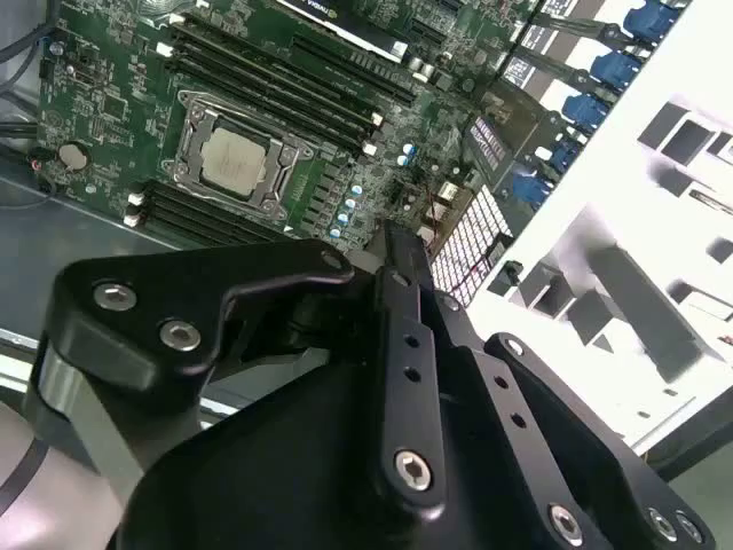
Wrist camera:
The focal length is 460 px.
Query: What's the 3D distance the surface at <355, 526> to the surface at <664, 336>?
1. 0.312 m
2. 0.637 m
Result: 1
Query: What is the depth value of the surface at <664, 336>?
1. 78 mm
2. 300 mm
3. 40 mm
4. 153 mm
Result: 2
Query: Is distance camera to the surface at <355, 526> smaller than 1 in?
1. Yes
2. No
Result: 2
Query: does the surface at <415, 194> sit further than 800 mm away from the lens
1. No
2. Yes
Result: 1
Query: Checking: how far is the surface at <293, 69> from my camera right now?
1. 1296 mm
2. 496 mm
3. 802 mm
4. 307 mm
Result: 4
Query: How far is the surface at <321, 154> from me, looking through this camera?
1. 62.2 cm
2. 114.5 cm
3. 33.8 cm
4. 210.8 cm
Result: 3
